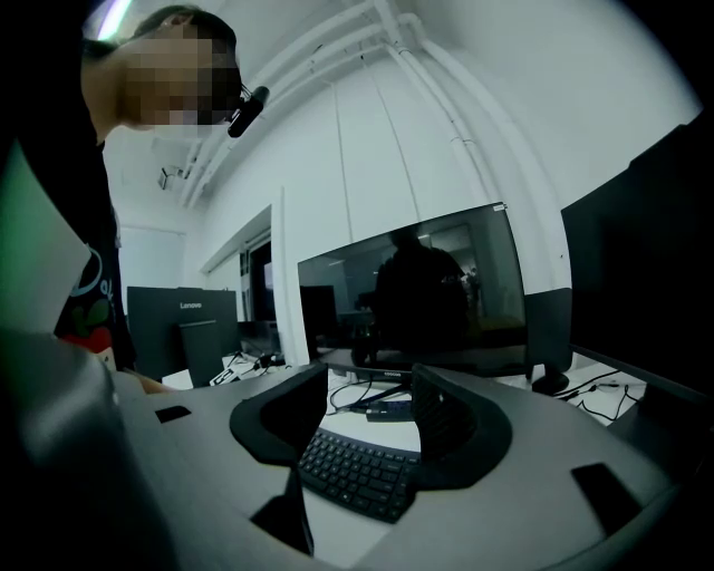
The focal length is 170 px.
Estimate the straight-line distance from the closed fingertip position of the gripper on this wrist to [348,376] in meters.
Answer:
0.56

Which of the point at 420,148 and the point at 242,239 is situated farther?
the point at 242,239

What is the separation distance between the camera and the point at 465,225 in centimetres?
31.9

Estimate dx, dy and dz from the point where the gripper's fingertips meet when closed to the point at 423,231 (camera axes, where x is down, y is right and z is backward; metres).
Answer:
(-0.174, 0.142, -0.260)

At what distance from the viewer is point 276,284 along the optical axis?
94.8 cm

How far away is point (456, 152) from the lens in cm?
44.6

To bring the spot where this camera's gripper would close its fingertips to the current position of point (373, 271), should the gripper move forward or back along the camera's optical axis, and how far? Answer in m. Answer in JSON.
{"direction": "forward", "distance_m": 0.323}

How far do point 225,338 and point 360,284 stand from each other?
76.8cm

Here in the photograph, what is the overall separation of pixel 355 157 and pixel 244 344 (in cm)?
134.8

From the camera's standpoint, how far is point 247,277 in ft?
4.88

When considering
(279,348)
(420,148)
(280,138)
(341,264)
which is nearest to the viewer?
(341,264)

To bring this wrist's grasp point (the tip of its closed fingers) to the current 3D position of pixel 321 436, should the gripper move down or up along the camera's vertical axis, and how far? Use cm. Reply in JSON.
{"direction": "down", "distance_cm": 28.4}

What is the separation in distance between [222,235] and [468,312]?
7.224ft

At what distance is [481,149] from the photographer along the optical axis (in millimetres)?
459

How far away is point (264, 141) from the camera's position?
1.22 metres

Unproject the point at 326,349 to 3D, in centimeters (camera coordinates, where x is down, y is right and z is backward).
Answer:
(20.8, -12.1, -51.2)

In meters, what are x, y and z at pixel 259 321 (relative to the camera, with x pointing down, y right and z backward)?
(0.221, -0.620, -0.894)

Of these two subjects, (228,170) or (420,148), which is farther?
(228,170)

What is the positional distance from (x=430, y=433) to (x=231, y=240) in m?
1.95

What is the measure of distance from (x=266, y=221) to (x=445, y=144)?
51.06 inches

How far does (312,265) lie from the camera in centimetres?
53.8

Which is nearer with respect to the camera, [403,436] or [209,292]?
[403,436]

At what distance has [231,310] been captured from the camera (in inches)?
29.32

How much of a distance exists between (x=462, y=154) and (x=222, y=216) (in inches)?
89.84

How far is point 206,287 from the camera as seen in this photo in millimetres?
2149

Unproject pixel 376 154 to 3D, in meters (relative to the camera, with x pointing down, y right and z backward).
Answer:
(-0.624, 0.058, -0.693)

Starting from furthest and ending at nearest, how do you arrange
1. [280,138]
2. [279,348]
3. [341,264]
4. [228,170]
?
[228,170] > [280,138] > [279,348] > [341,264]
